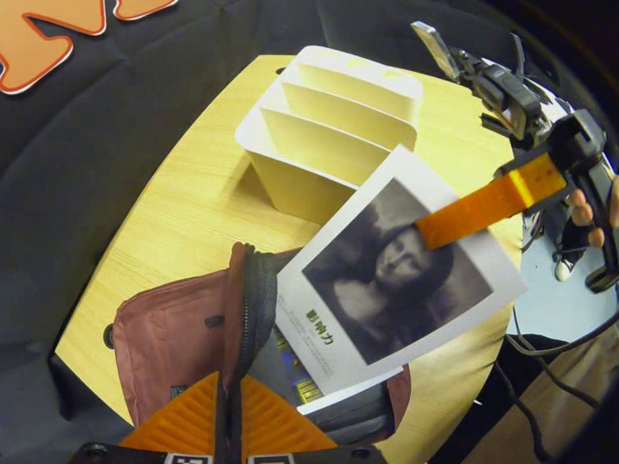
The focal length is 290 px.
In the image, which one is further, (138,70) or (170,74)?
(170,74)

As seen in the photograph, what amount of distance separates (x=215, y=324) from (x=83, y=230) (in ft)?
1.038

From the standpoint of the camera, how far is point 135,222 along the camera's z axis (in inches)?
19.82

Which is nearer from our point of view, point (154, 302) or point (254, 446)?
point (254, 446)

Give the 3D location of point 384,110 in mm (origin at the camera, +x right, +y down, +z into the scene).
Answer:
(164, -269, 495)

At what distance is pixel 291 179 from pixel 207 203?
0.226 m

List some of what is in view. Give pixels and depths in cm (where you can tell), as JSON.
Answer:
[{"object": "white portrait-cover book", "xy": [397, 270]}, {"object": "wooden tabletop", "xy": [186, 209], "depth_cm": 51.6}, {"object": "maroon fabric schoolbag", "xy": [169, 340], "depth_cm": 30.1}]

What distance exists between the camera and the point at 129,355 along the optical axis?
0.912 feet

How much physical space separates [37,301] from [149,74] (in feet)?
1.671

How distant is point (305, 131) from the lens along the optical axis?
0.396 metres

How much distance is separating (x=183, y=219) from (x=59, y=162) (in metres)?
0.272

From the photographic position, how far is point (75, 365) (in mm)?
358

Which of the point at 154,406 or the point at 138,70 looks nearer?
the point at 154,406

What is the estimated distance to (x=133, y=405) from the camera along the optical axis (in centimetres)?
24.3

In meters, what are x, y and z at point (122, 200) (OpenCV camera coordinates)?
(-0.364, -0.085, 0.469)

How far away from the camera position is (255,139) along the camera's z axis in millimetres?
383

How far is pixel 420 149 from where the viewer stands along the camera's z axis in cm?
56.4

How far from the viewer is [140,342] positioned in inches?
11.40
